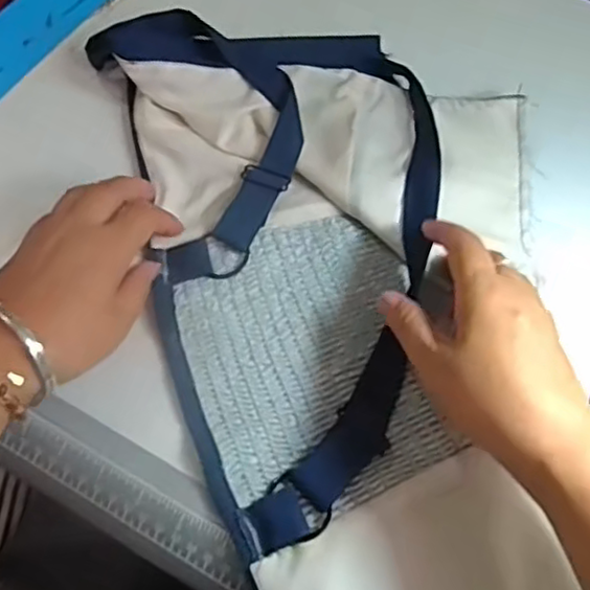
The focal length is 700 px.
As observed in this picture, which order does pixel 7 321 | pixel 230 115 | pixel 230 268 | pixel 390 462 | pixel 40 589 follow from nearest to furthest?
1. pixel 7 321
2. pixel 390 462
3. pixel 230 268
4. pixel 230 115
5. pixel 40 589

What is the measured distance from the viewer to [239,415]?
39.8 cm

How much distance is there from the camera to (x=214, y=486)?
0.380 meters

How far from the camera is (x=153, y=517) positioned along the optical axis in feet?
1.254

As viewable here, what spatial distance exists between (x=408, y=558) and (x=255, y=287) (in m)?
0.170

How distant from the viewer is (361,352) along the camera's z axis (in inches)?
16.45

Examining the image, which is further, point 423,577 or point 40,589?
point 40,589

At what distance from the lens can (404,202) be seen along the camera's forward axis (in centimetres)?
45.0

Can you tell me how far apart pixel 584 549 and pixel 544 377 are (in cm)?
7.1

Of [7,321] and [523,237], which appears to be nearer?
[7,321]

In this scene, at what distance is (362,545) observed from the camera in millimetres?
365

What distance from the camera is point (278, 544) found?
0.367 m

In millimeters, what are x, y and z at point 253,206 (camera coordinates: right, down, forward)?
(-27, -58, 449)

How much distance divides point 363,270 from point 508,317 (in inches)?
4.83

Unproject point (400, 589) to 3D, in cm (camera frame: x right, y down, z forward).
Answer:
(5.1, 14.1, 36.0)

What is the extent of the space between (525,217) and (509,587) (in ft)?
0.745

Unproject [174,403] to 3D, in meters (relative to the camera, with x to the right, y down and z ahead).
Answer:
(-0.067, 0.059, 0.399)

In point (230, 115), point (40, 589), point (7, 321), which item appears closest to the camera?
point (7, 321)

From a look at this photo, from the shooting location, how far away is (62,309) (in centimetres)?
35.5

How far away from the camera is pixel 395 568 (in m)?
0.364

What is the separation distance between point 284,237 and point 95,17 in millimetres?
253

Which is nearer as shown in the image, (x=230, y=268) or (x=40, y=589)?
(x=230, y=268)

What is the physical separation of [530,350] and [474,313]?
3.1 cm
